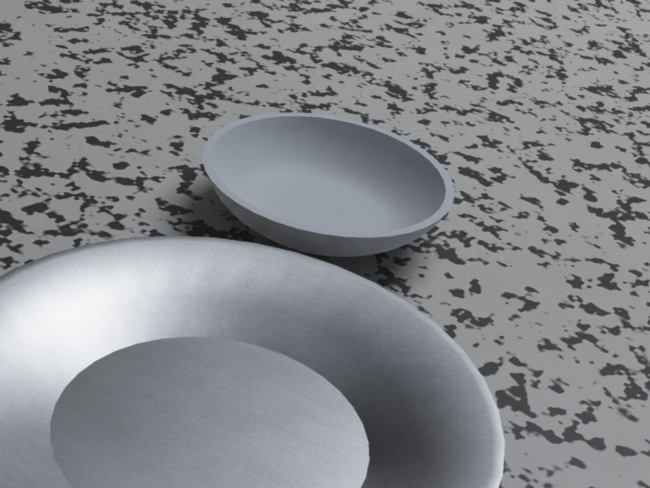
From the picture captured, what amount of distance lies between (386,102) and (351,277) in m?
0.171

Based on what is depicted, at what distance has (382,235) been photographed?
1.253ft

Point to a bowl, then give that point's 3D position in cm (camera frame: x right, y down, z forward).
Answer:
(327, 183), at (0.1, -2.2, 44.1)

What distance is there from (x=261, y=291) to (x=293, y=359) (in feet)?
0.081

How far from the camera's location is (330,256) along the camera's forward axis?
406 mm

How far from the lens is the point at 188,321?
0.351 meters

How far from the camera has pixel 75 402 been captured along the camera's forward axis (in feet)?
1.039

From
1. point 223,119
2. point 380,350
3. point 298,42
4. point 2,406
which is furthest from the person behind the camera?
point 298,42

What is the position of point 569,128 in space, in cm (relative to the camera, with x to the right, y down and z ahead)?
(10.5, -4.9, 52.7)

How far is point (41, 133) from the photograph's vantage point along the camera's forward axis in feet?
1.463

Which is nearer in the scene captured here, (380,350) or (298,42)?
(380,350)

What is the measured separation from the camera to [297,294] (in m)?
0.360

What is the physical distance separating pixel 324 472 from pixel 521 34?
0.363 meters

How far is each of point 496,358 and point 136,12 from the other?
0.891 feet

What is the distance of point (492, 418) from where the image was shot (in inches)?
12.49

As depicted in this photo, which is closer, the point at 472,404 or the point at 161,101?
the point at 472,404

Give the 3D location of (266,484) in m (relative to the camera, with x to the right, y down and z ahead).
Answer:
(-0.015, 0.059, 0.302)

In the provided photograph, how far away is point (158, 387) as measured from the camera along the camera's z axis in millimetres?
327
